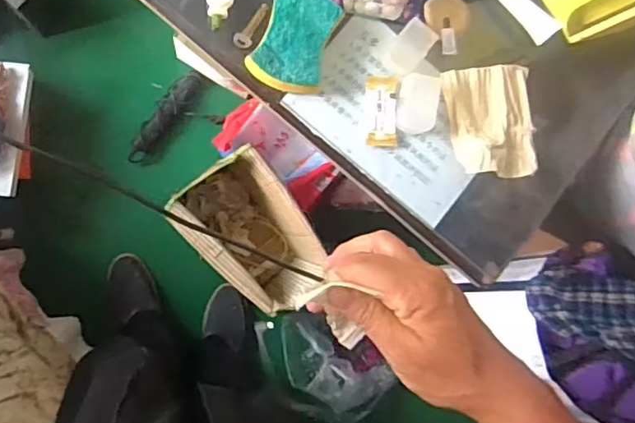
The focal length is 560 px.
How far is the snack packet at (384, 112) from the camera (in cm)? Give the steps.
Opposite edges: (382, 76), (382, 148)
Actual size: about 7.6 cm
Size in the image = 148 - 76 = 72 px
Distance from the camera = focal length * actual size / size in the image = 560 * 7.6 / 72 = 59.1 cm
